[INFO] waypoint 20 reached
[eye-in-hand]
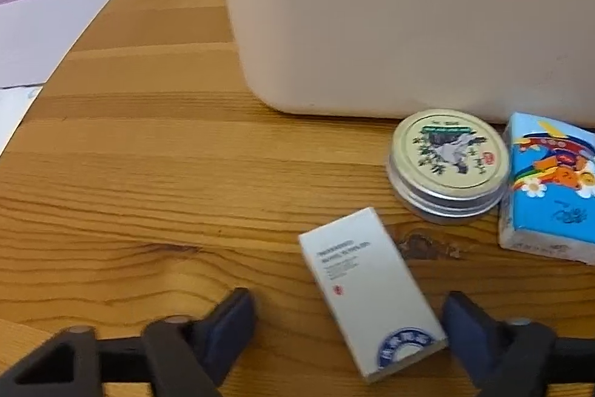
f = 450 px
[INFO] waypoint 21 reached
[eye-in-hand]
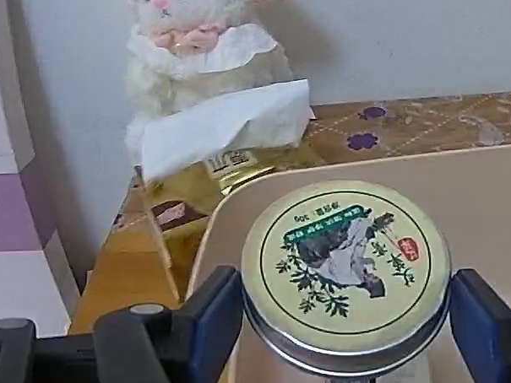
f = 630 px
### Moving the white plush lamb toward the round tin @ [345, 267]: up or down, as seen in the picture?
down

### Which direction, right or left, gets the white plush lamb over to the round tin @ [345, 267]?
right

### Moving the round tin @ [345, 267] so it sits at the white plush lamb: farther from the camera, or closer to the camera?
farther

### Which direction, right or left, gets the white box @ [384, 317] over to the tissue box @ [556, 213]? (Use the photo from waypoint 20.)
right

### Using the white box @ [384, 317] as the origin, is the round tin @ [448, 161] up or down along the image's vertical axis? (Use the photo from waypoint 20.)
up

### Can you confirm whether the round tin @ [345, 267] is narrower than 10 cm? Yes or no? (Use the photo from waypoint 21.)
Yes.

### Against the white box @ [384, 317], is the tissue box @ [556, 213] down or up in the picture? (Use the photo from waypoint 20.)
up

